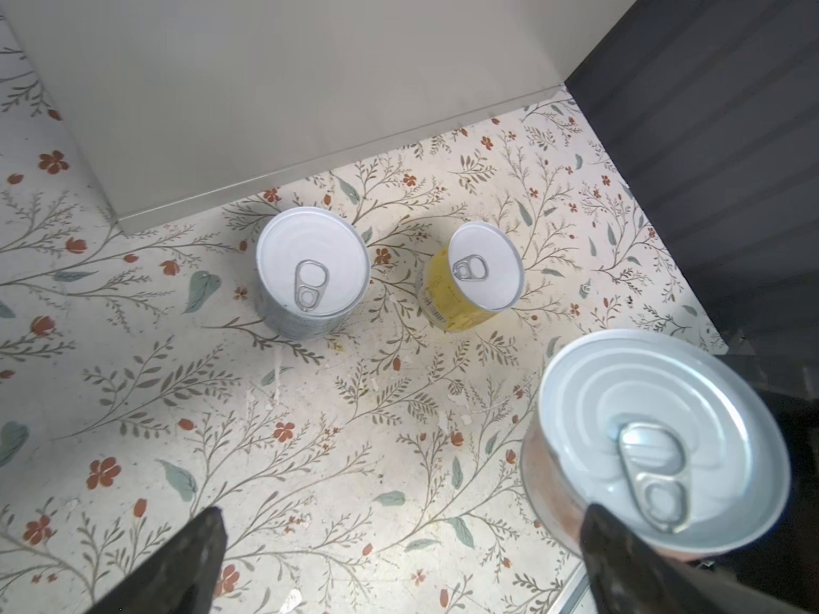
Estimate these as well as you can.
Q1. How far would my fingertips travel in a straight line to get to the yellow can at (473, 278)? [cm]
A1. Approx. 21.8 cm.

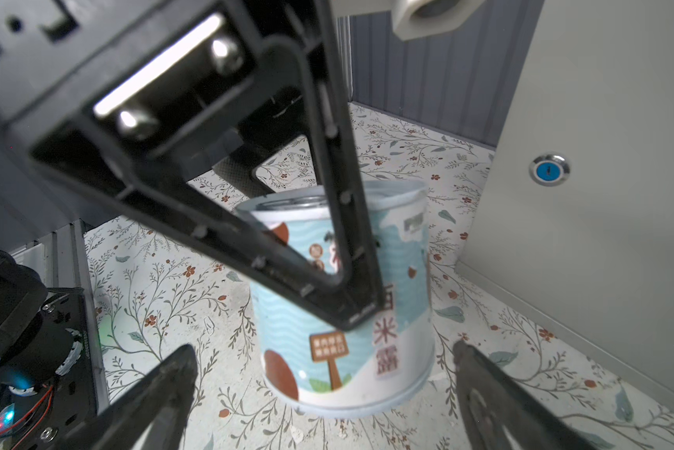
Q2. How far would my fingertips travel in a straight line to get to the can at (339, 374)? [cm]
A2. Approx. 1.6 cm.

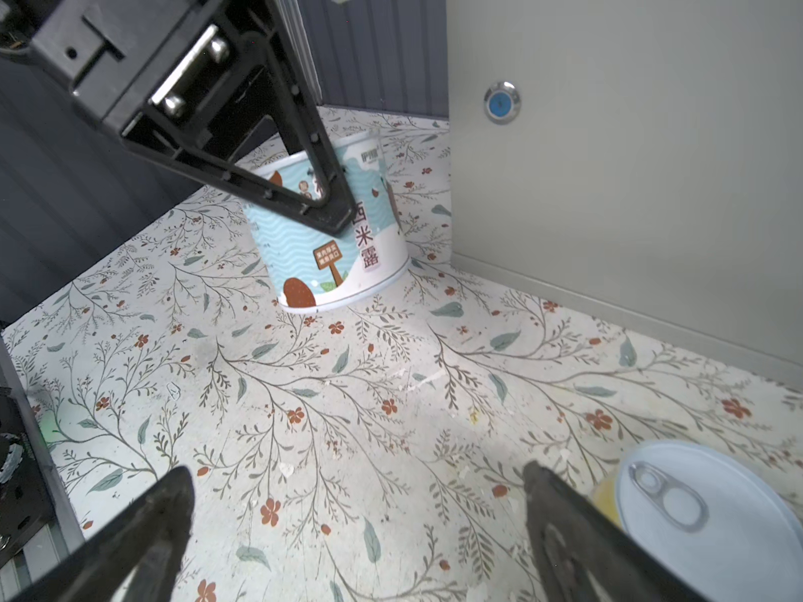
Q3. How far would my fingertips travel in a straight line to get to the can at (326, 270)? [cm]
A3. Approx. 8.0 cm.

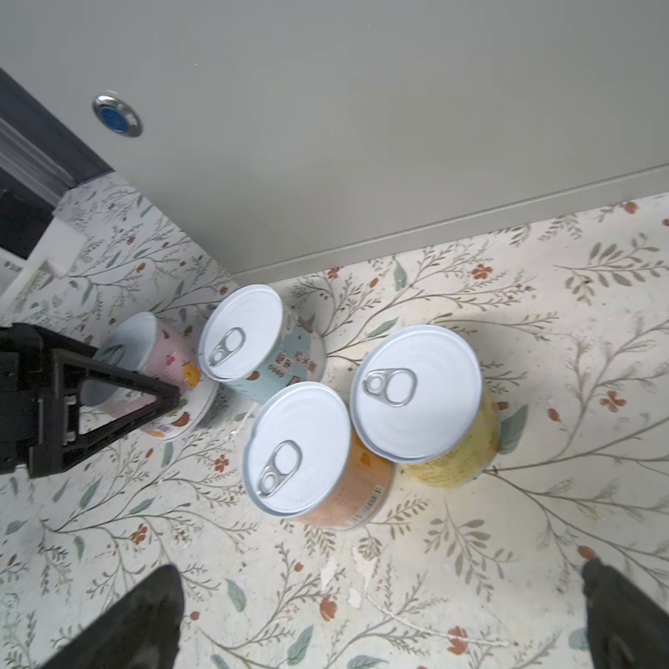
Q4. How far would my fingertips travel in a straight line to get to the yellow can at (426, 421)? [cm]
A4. Approx. 12.3 cm.

